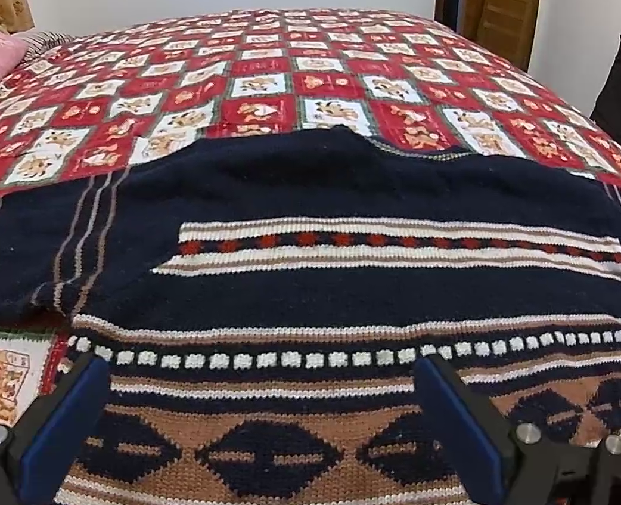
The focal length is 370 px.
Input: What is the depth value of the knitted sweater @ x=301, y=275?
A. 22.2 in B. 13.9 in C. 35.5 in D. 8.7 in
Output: D. 8.7 in
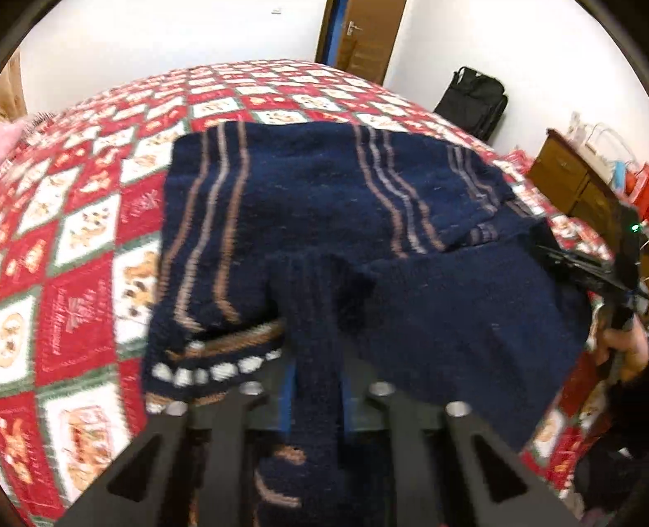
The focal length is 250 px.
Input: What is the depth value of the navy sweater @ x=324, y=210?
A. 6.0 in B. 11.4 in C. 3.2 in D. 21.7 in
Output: A. 6.0 in
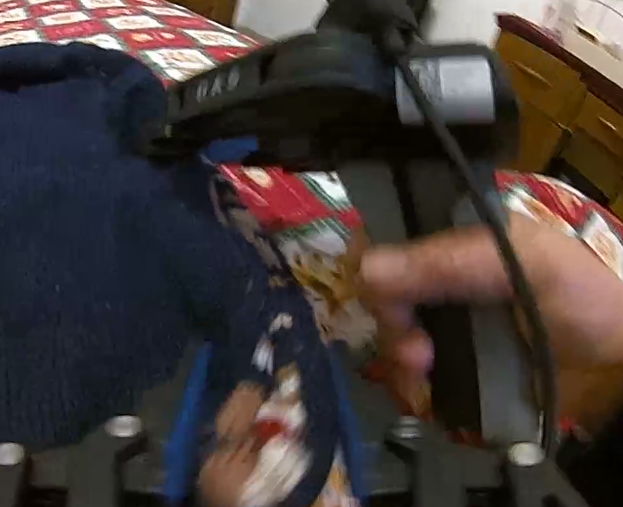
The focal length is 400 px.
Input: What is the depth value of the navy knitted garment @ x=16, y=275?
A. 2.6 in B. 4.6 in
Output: B. 4.6 in
